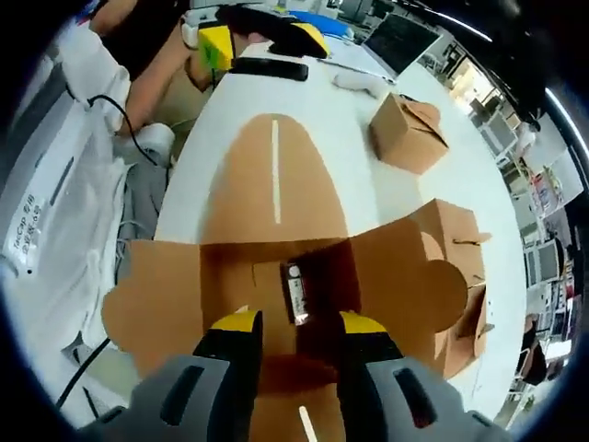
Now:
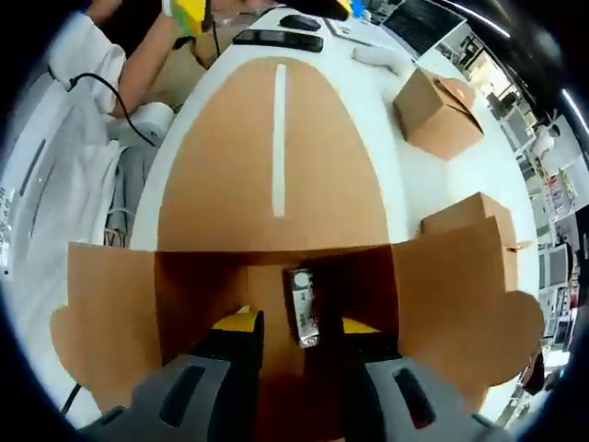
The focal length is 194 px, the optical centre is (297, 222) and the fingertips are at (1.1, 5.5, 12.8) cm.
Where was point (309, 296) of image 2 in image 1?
[301, 283]
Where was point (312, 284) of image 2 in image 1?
[301, 274]
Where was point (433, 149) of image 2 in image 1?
[407, 165]
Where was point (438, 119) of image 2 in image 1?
[406, 140]
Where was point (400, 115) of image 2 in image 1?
[375, 136]
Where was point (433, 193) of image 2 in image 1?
[406, 204]
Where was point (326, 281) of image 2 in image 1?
[311, 272]
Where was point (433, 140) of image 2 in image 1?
[406, 157]
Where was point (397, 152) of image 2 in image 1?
[370, 170]
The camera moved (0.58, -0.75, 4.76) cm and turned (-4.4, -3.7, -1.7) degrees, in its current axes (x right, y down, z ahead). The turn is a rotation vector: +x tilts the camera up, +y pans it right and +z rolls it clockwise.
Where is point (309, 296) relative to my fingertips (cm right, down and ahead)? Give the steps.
Match in image 1: (301, 283)
Lens distortion: small
Without the rotation = (301, 283) rotated by (4.4, 3.7, 1.7) degrees = (312, 267)
Parallax in y = 267 − 296 = -29 px
Pixels from centre = 267 − 222 = 45 px
Depth = (focal length × move down − pixels from centre × move ahead) / parallax = (194 × (-0.75) − 45 × 4.76) / (-29) = (-145.5 − 214.2) / (-29) = -359.7 / (-29) = 12.4 cm
Right of the camera ≈ 0.8 cm
Down from the camera ≈ 5.0 cm
Offset = (right, down, depth) − fingertips = (0.8, 5.0, 12.4) − (1.1, 5.5, 12.8) = (-0.3, -0.5, -0.4) cm
Would the fingertips close on that exact spot? yes
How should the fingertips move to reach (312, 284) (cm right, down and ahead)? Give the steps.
Match in image 1: (301, 274)
Lens distortion: small
Without the rotation = (301, 274) rotated by (4.4, 3.7, 1.7) degrees = (312, 259)
Parallax in y = 259 − 284 = -25 px
Pixels from centre = 259 − 222 = 37 px
Depth = (focal length × move down − pixels from centre × move ahead) / parallax = (194 × (-0.75) − 37 × 4.76) / (-25) = (-145.5 − 176.12) / (-25) = -321.62 / (-25) = 12.9 cm
Right of the camera ≈ 1.0 cm
Down from the camera ≈ 4.3 cm
Offset = (right, down, depth) − fingertips = (1.0, 4.3, 12.9) − (1.1, 5.5, 12.8) = (-0.1, -1.2, 0.1) cm
Would the fingertips close on that exact spot? maybe
